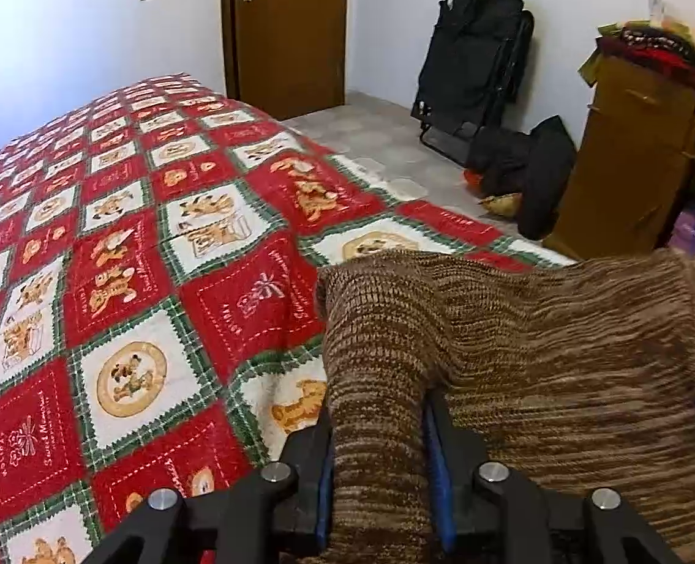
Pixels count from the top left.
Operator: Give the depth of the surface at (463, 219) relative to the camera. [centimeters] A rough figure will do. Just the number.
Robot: 27
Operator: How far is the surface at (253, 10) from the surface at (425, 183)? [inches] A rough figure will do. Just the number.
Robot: 58
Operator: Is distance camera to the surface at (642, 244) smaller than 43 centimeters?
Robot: no
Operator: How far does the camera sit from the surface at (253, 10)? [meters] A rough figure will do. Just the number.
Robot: 1.73
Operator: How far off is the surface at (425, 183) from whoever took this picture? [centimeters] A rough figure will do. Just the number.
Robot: 158
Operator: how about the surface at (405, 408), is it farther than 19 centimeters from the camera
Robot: no
